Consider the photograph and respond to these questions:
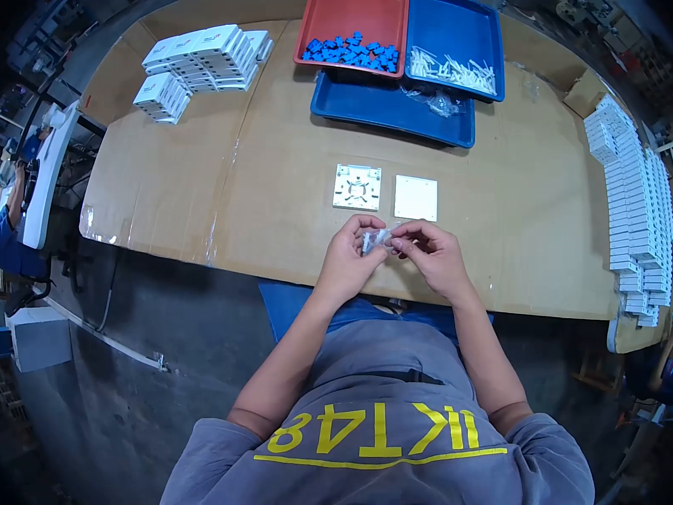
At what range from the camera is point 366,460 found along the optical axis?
0.20 m

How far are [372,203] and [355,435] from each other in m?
0.39

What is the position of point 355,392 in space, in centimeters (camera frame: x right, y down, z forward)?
(2.4, 18.4, 30.5)

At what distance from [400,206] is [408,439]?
39.9 cm

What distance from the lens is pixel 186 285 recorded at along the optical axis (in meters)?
1.22

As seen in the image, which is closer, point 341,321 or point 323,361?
point 323,361

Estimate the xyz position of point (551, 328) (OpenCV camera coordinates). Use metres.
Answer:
(1.186, 0.412, 1.016)

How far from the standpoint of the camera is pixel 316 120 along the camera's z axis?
51.2 cm

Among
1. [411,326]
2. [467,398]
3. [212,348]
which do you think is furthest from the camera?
[212,348]

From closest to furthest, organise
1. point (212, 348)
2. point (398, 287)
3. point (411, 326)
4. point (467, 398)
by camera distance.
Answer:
point (467, 398)
point (411, 326)
point (398, 287)
point (212, 348)

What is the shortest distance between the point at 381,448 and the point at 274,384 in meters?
0.20

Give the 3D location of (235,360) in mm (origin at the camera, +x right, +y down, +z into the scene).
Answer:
(-517, 544, 1163)

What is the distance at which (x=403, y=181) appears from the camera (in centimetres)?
49.2

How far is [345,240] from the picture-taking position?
363 mm

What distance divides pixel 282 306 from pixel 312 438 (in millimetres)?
318

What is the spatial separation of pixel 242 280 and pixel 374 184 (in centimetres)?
90.6

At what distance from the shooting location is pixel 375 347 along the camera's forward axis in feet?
1.22

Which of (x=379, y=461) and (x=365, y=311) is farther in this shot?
(x=365, y=311)

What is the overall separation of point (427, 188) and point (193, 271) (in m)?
1.20

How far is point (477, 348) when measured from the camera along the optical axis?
13.45 inches

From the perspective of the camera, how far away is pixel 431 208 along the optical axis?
1.587 feet

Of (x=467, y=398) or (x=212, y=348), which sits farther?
(x=212, y=348)

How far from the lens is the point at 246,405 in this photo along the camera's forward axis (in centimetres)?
35.3
